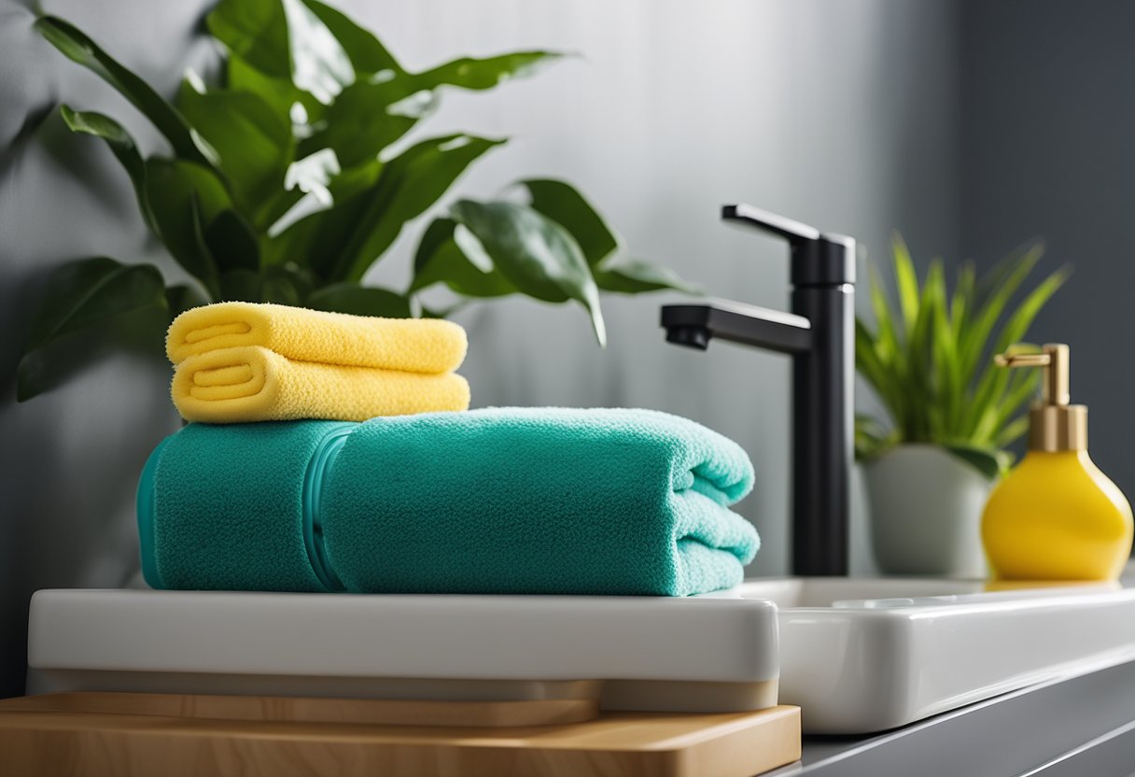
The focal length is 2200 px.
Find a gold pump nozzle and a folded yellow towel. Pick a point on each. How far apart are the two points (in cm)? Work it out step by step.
Gold pump nozzle: pixel (1052, 401), depth ≈ 165.4 cm
Folded yellow towel: pixel (320, 336), depth ≈ 105.1 cm
Gap in the image plane ≈ 48.3 cm
Depth gap = 165.4 − 105.1 = 60.3 cm
Total distance = √(gap in the image plane² + depth gap²) = √(48.3² + 60.3²) = 77.3 cm
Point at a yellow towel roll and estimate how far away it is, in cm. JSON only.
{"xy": [303, 388], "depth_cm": 104.4}
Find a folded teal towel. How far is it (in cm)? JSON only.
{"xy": [447, 503], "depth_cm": 99.2}
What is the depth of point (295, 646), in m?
0.993
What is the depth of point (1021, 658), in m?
1.152
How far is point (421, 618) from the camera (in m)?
0.978
